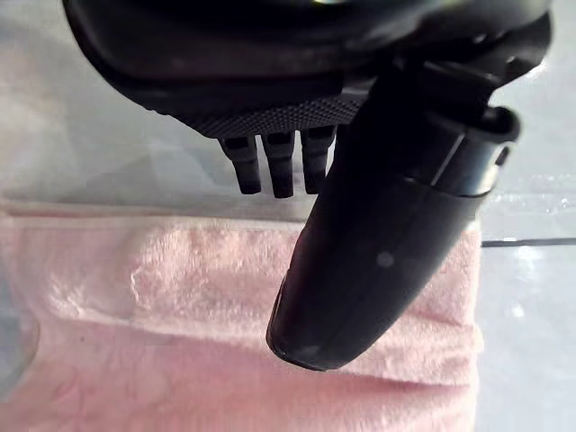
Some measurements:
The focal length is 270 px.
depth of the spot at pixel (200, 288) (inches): 7.2
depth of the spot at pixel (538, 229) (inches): 9.7
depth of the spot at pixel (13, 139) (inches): 8.7
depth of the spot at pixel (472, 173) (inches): 1.7
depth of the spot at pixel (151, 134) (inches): 8.9
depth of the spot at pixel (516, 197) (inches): 9.5
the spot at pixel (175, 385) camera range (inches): 7.4
